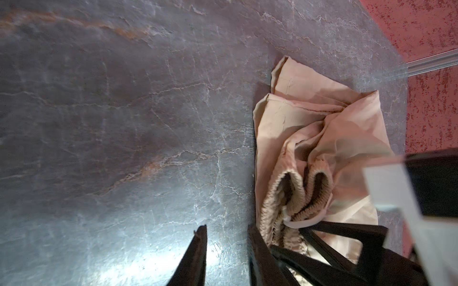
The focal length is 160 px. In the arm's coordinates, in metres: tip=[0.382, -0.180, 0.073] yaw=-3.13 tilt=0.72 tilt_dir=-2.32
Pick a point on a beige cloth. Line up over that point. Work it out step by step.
Beige cloth: at (320, 131)
Where the gripper would land: (190, 203)
Error right in the picture ≈ 0.170 m
Error up in the picture ≈ 0.068 m
Picture right, in the arm's axes = (cos(yaw), sin(yaw)) = (cos(-3.13), sin(-3.13)) = (-1.000, -0.012)
Picture up, in the arm's axes = (-sin(yaw), cos(yaw)) = (0.012, -1.000)
Move = error right · picture right + error up · picture up = 0.170 · (-1.000, -0.012) + 0.068 · (0.012, -1.000) = (-0.169, -0.070) m
Target = tip + move = (0.382, -0.180) + (-0.169, -0.070) = (0.213, -0.250) m
Length of the move = √((-0.169)² + (-0.070)²) = 0.183 m
Already lined up (within 0.02 m)? 0.183 ≥ 0.02, so no
